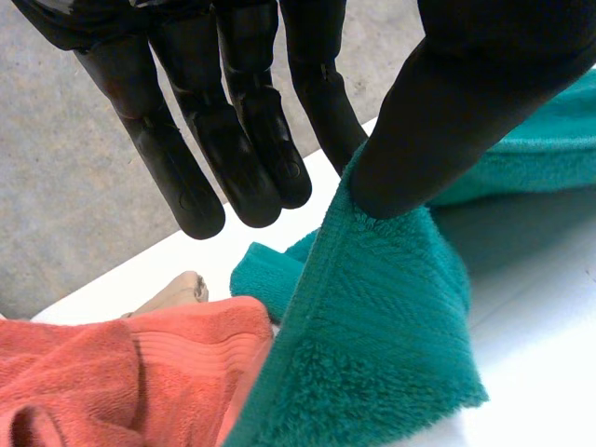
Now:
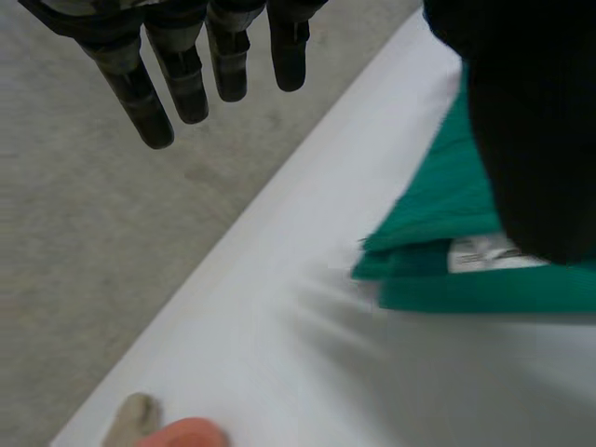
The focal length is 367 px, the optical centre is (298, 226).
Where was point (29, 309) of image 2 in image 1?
[100, 173]
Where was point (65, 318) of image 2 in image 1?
[126, 191]
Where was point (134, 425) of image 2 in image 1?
[190, 292]
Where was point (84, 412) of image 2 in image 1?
[117, 273]
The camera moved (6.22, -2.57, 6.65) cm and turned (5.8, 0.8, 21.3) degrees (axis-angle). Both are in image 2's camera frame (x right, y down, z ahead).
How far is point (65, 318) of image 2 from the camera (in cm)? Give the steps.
Same point in image 1: (126, 191)
Lens distortion: small
Corrected for the turn = (126, 191) rotated by (-5.8, -0.8, -21.3) degrees = (125, 294)
Disparity in x = 125 - 65 = 60 px
Pixels from centre = 125 - 298 = -173 px
Depth = (focal length × move right - pixels from centre × move ahead) / disparity = (367 × 6.22 - (-173) × 6.65) / 60 = (2282.74 - (-1150.45)) / 60 = 3433.19 / 60 = 57.2 cm
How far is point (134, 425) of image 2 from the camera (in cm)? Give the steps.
Same point in image 1: (190, 292)
Lens distortion: small
Corrected for the turn = (190, 292) rotated by (-5.8, -0.8, -21.3) degrees = (221, 368)
Disparity in x = 221 - 134 = 87 px
Pixels from centre = 221 - 298 = -77 px
Depth = (focal length × move right - pixels from centre × move ahead) / disparity = (367 × 6.22 - (-77) × 6.65) / 87 = (2282.74 - (-512.05)) / 87 = 2794.79 / 87 = 32.1 cm
